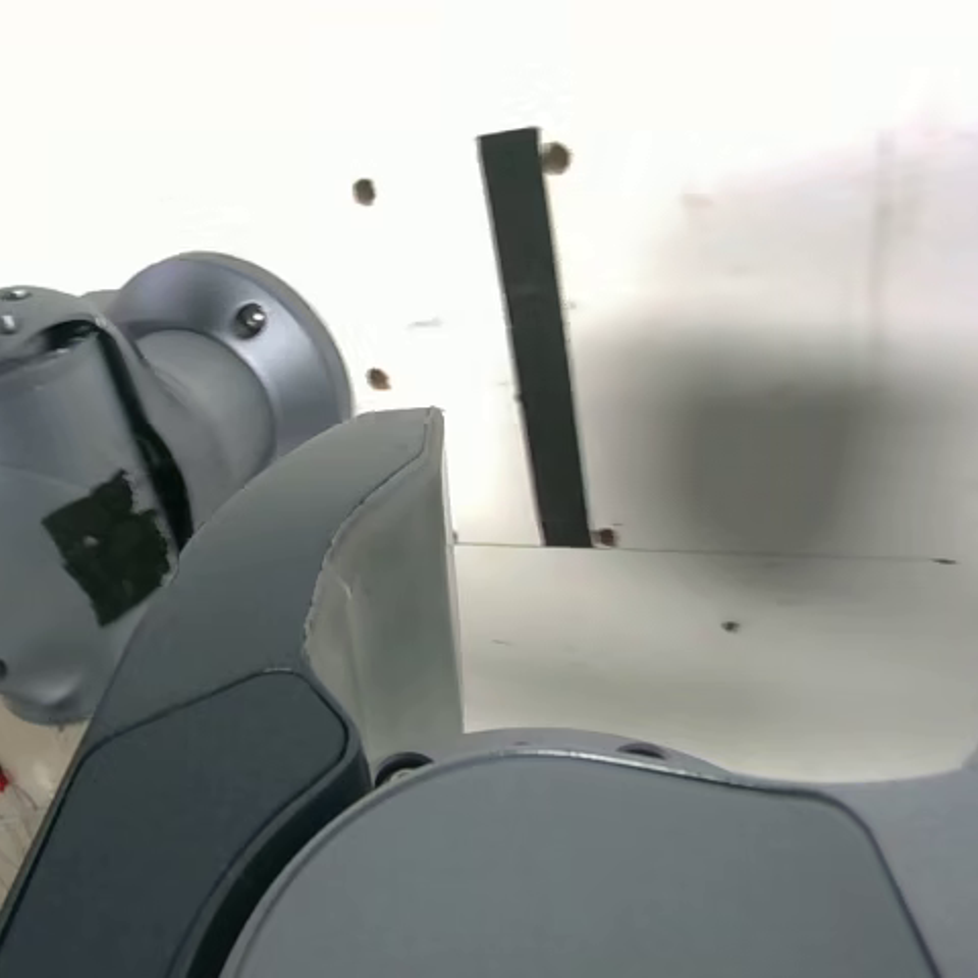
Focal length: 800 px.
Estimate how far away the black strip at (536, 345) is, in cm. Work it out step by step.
True size ≈ 14.8 cm
Opposite edges: (507, 133), (565, 545)
Apparent size = √((565 - 507)² + (545 - 133)²) = 416 px
Distance from the camera = focal length × true size / apparent size = 800 × 14.8 / 416 = 28.5 cm
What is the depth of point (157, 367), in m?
0.258
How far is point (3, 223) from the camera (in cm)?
31.7
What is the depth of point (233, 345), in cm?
28.3
